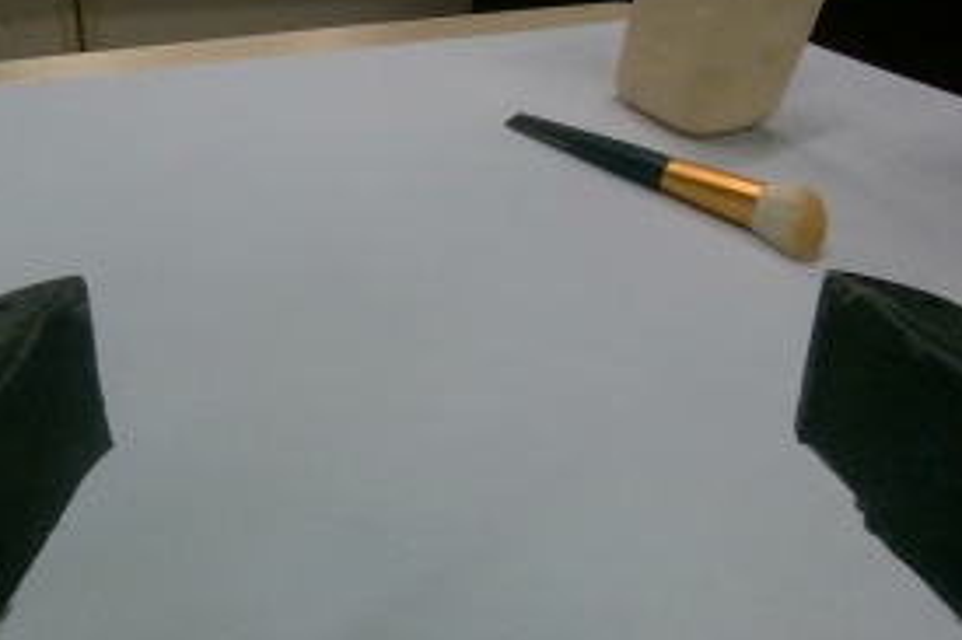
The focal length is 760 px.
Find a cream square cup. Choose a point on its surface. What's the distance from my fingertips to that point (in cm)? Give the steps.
Where the fingertips would meet: at (444, 299), depth ≈ 11.2 cm
Cream square cup: at (725, 1), depth ≈ 39.7 cm
Ahead = object depth - fingertip depth = 39.7 - 11.2 = 28.5 cm
Right of the fingertips ≈ 17.6 cm
Down from the fingertips ≈ -14.0 cm
Total distance = sqrt(ahead^2 + right^2 + down^2) = sqrt(28.5^2 + 17.6^2 + (-14.0)^2) = 36.3 cm
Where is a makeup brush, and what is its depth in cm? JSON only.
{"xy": [778, 211], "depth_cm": 34.1}
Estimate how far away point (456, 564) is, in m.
0.20
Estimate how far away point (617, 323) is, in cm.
28.9
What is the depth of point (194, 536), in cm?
19.5
